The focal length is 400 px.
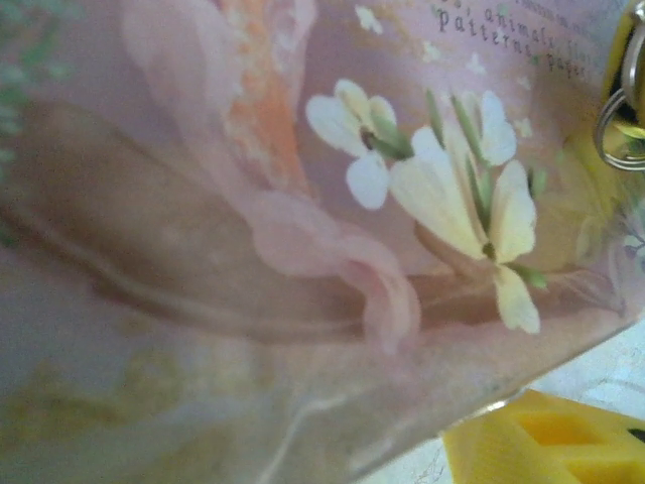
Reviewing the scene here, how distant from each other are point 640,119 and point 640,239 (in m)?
0.030

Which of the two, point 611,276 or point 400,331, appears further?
point 611,276

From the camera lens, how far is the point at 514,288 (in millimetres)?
48

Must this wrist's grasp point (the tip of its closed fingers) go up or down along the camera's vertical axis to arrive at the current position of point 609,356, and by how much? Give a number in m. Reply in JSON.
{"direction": "down", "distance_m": 0.035}

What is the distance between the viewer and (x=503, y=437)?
0.203ft

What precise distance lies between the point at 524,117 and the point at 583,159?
0.055 feet

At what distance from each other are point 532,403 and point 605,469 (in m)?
0.015

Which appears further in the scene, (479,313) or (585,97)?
(585,97)

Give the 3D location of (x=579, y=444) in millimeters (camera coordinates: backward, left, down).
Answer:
(-61, -41, 31)

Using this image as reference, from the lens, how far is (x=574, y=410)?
69 millimetres

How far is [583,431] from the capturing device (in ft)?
0.211

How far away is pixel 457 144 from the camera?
0.160 feet

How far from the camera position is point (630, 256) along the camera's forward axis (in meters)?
0.070

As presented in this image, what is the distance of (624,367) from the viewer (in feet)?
0.824

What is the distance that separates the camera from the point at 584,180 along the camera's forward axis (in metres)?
0.066

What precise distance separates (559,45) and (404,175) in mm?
52

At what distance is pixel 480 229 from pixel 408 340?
1.8cm

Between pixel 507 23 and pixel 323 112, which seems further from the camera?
pixel 507 23

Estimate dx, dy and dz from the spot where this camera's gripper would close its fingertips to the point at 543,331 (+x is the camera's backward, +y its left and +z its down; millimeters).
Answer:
(44, -27, -24)

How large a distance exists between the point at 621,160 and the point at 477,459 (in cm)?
5.7

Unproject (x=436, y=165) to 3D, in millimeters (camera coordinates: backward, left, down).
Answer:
(-46, -14, -9)

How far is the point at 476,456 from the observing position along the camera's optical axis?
0.230 ft

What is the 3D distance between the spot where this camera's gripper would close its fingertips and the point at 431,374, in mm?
58

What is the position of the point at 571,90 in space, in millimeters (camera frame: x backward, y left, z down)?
(-70, -46, -27)
